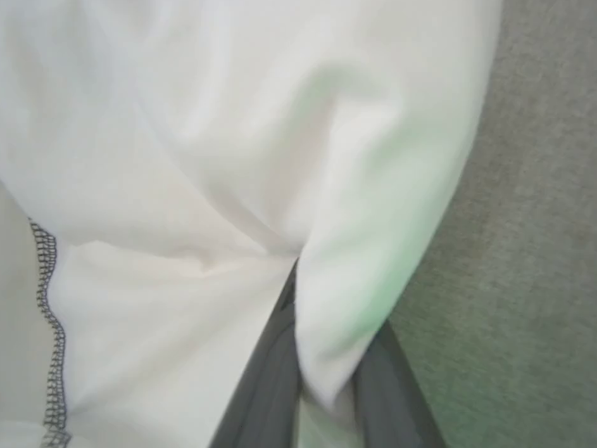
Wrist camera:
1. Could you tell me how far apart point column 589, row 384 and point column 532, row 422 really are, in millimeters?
22
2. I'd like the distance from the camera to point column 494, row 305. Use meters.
0.098
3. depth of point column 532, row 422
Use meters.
0.090
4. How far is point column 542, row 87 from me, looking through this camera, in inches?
4.3
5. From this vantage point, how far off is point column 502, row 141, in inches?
4.3
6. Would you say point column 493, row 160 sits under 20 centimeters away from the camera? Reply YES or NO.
YES
